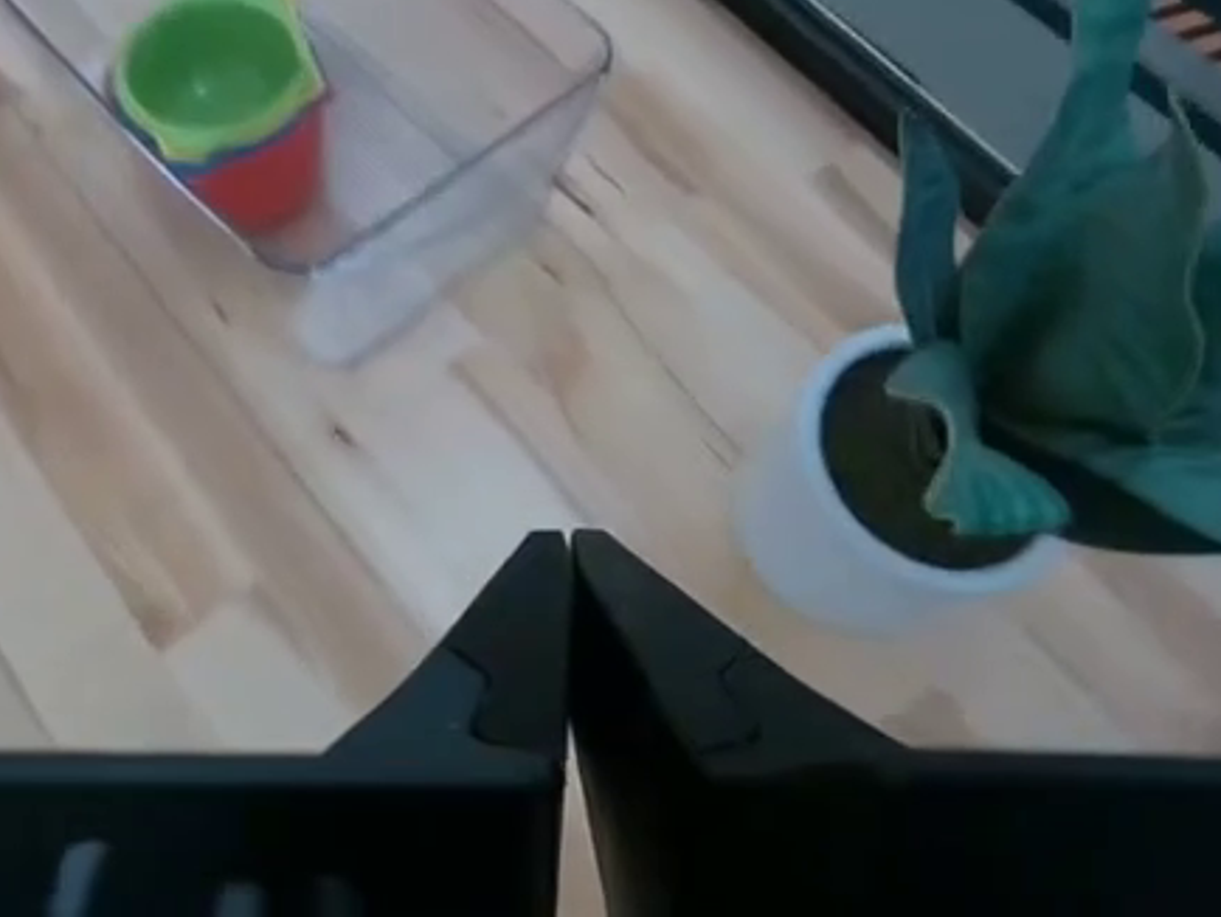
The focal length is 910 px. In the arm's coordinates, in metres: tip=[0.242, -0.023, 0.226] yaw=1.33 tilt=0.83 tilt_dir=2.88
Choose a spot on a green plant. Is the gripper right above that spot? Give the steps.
Green plant: pixel (1149, 336)
Going straight down, the gripper lands at: (497, 775)
Error right in the picture: about 0.128 m
Error up in the picture: about 0.067 m
Picture right, in the arm's axes = (cos(yaw), sin(yaw)) = (cos(1.33), sin(1.33)) = (0.238, 0.971)
Picture up, in the arm's axes = (-sin(yaw), cos(yaw)) = (-0.971, 0.238)
Move = error right * picture right + error up * picture up = 0.128 * (0.238, 0.971) + 0.067 * (-0.971, 0.238) = (-0.035, 0.140) m
Target = tip + move = (0.242, -0.023) + (-0.035, 0.140) = (0.207, 0.117) m
Distance to move = sqrt((-0.035)^2 + 0.140^2) = 0.144 m
Lined up (within 0.02 m)? 0.144 >= 0.02, so no
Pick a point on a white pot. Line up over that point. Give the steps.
White pot: pixel (842, 578)
Going straight down, the gripper lands at: (497, 775)
Error right in the picture: about 0.114 m
Error up in the picture: about 0.058 m
Picture right, in the arm's axes = (cos(yaw), sin(yaw)) = (cos(1.33), sin(1.33)) = (0.238, 0.971)
Picture up, in the arm's axes = (-sin(yaw), cos(yaw)) = (-0.971, 0.238)
Move = error right * picture right + error up * picture up = 0.114 * (0.238, 0.971) + 0.058 * (-0.971, 0.238) = (-0.029, 0.124) m
Target = tip + move = (0.242, -0.023) + (-0.029, 0.124) = (0.213, 0.101) m
Distance to move = sqrt((-0.029)^2 + 0.124^2) = 0.127 m
Lined up before moving (within 0.02 m)? 0.127 >= 0.02, so no
